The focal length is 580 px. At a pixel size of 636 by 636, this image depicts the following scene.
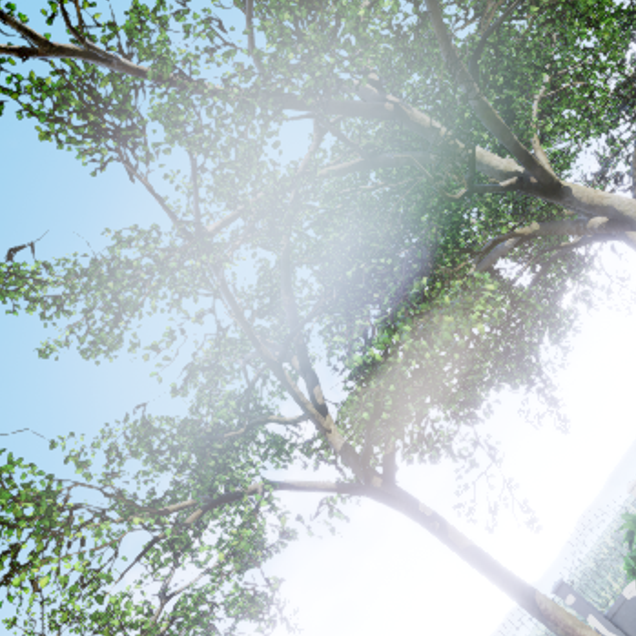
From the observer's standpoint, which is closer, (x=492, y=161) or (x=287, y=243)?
(x=492, y=161)

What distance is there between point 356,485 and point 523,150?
28.4 feet

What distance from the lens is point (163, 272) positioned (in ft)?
37.6

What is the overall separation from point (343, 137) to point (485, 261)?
4298 millimetres

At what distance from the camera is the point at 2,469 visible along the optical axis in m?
9.58

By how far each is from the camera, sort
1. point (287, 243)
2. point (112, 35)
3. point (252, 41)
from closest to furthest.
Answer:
1. point (112, 35)
2. point (252, 41)
3. point (287, 243)

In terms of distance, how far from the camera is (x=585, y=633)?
12156 mm

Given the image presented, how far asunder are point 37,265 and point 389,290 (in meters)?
8.61

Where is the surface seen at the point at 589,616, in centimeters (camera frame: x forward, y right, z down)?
(1387, 699, 767)

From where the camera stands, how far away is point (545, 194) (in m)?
11.9

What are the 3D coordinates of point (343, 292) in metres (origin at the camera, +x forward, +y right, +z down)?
(16.65, 0.82, -0.69)

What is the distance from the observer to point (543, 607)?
12.7 m

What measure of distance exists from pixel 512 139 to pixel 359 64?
10.8 ft

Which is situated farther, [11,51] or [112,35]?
[112,35]

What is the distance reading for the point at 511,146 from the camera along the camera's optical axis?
11370 millimetres

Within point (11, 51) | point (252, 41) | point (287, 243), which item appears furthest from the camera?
point (287, 243)

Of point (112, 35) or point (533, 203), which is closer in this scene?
point (112, 35)

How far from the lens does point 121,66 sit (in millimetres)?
11969

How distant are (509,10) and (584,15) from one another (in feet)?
7.86

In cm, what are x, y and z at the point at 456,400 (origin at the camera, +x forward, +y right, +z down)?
(1294, 322, 189)

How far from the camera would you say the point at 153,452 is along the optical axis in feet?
53.3

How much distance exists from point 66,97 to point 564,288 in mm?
30187

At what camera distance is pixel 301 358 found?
17.0 m
